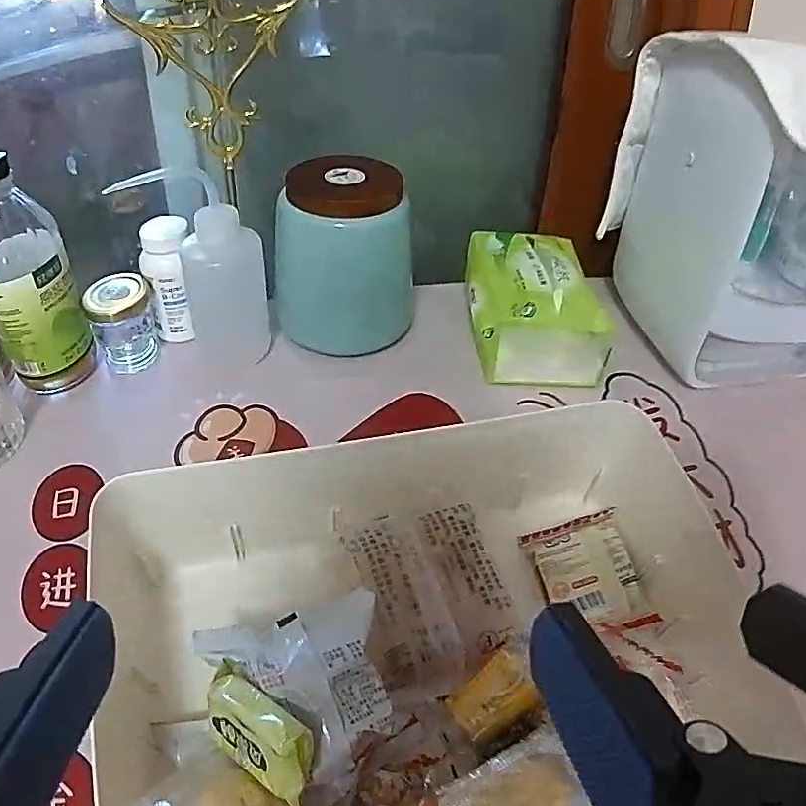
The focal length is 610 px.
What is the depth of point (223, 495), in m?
0.322
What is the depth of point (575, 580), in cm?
33.4
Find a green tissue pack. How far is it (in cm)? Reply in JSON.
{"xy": [541, 326], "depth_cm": 41.9}
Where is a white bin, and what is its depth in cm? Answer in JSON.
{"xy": [211, 545], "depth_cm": 35.3}
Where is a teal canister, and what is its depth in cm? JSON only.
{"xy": [343, 210], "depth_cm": 39.8}
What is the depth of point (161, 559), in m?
0.350
